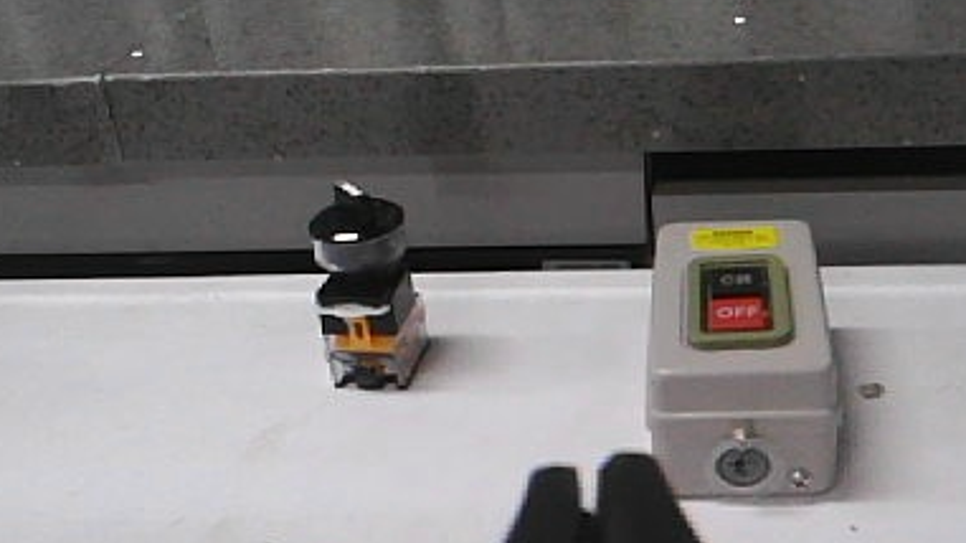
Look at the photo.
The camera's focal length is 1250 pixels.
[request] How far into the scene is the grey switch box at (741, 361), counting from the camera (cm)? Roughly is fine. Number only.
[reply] 38
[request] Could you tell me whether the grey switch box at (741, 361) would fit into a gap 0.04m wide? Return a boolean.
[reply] false
